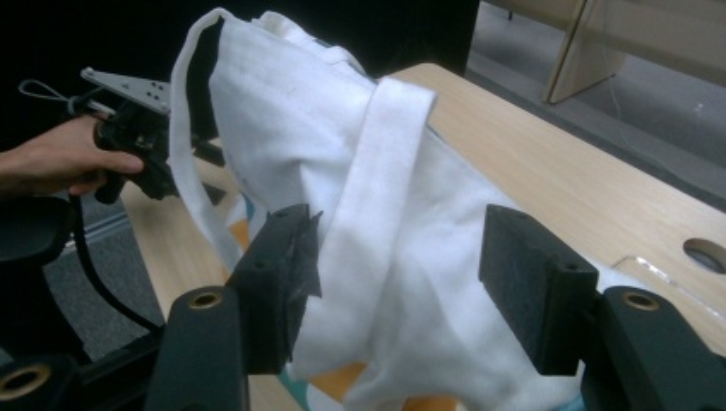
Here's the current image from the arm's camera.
Find the distance between point (259, 309) and the camera. Measure in cm. Leave out the unit. 7.0
Please identify which of point (276, 250) and point (67, 327) is nearest the camera. point (276, 250)
From the camera's point of view, is point (526, 233) or point (398, 153) farther away? point (398, 153)
Which is farther away in this picture, point (490, 77) or point (249, 146)? point (490, 77)
Distance between point (249, 146) and point (259, 309) please
Measure in cm. Leave out the unit. 12.9
